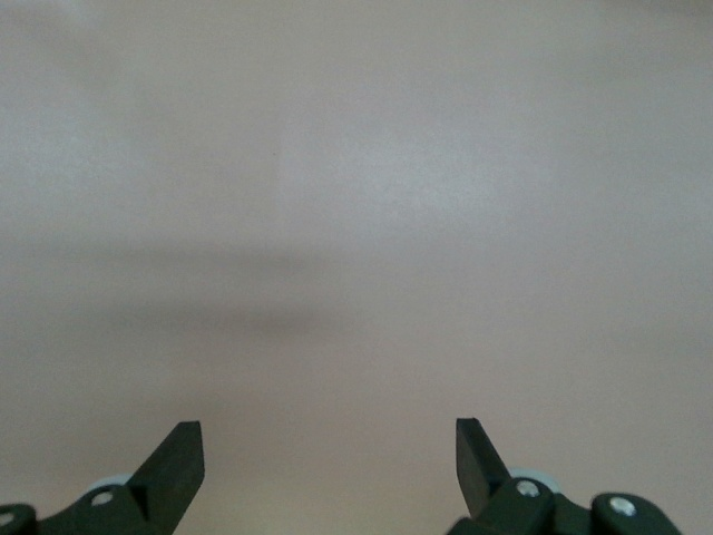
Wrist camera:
**Question:** Find the depth of the spot at (344,110). Report lengths in centimetres.
**Answer:** Looking through the camera, the spot at (344,110) is about 60.0 cm away.

**Question:** Find the depth of the spot at (401,230). Report lengths in centimetres.
**Answer:** Looking through the camera, the spot at (401,230) is about 62.4 cm away.

**Question:** Find the depth of the spot at (369,79). Report lengths in centimetres.
**Answer:** Looking through the camera, the spot at (369,79) is about 59.6 cm away.

**Question:** Find the depth of the spot at (85,300). Report lengths in centimetres.
**Answer:** Looking through the camera, the spot at (85,300) is about 62.5 cm away.

**Question:** Find the depth of the spot at (193,244). Report lengths in centimetres.
**Answer:** Looking through the camera, the spot at (193,244) is about 61.9 cm away.

**Question:** Find the depth of the spot at (409,114). Report lengths in centimetres.
**Answer:** Looking through the camera, the spot at (409,114) is about 60.3 cm away.

**Question:** I want to know how far the spot at (277,367) is from the camera. Report lengths in centimetres.
**Answer:** The spot at (277,367) sits 64.6 cm from the camera.

**Question:** For the log: distance between the spot at (344,110) and the spot at (409,114)? Report lengths in centimetres.
**Answer:** distance from the spot at (344,110) to the spot at (409,114) is roughly 9.1 cm

